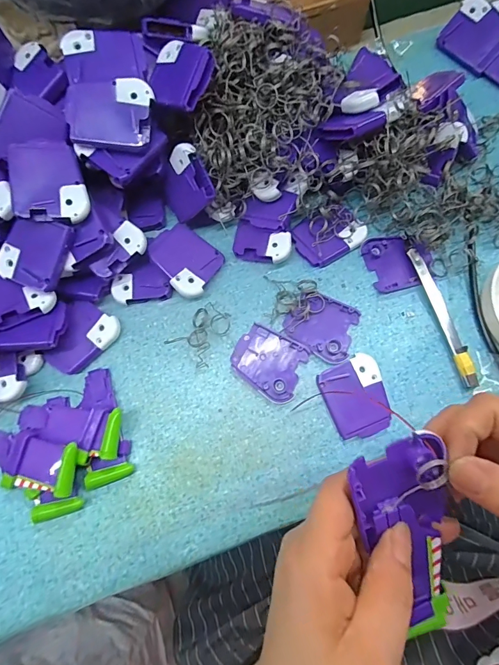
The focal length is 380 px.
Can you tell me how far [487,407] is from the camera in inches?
7.69

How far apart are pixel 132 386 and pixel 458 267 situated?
0.31 m

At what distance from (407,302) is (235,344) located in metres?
0.16

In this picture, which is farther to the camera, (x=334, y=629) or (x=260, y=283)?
(x=260, y=283)

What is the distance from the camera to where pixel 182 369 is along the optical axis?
0.33 meters

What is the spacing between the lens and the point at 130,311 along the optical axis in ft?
1.13

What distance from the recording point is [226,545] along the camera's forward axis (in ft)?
0.99

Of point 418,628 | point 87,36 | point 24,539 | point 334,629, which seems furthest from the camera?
point 24,539

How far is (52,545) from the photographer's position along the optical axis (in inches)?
12.00

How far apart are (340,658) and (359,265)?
274mm

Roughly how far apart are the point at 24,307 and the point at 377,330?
294 mm

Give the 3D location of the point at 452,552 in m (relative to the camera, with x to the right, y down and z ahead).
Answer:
(0.165, 0.177, 0.316)

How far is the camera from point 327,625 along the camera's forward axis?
0.17 m

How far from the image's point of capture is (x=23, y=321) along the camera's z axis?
0.30 metres

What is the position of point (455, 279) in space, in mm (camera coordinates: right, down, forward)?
(188, -49, 337)

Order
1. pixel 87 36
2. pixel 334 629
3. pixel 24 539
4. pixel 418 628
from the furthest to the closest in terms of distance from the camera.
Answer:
1. pixel 24 539
2. pixel 87 36
3. pixel 418 628
4. pixel 334 629

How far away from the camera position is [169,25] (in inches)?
11.27

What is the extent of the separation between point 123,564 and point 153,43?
16.16 inches

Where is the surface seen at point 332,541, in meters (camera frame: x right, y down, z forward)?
(0.039, 0.097, 0.182)

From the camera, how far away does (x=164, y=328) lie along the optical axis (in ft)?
1.12

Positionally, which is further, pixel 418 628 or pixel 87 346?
pixel 87 346

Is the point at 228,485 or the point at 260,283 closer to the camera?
the point at 228,485

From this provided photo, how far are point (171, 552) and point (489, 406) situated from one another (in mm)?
250
